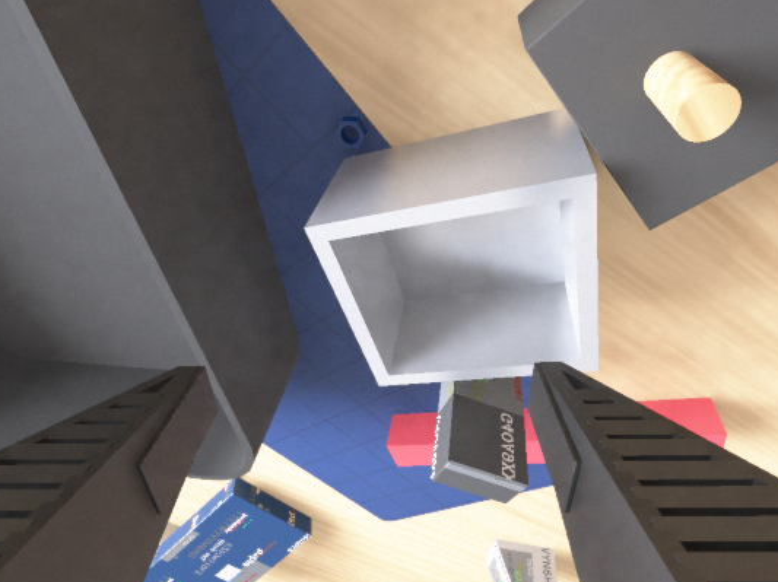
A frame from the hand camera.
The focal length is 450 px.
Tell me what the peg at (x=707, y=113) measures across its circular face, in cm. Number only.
1

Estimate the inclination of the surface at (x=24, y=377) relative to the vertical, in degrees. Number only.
0

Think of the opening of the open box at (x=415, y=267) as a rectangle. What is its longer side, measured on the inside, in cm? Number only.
7

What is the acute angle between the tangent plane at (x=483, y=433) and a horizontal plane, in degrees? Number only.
90

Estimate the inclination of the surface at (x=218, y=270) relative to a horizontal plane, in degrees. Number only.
90

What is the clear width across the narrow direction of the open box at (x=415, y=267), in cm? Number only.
6

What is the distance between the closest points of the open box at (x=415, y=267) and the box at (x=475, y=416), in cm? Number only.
1

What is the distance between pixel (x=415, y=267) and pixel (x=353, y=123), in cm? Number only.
6

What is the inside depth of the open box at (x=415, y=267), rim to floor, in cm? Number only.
5

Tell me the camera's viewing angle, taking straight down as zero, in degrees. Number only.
40

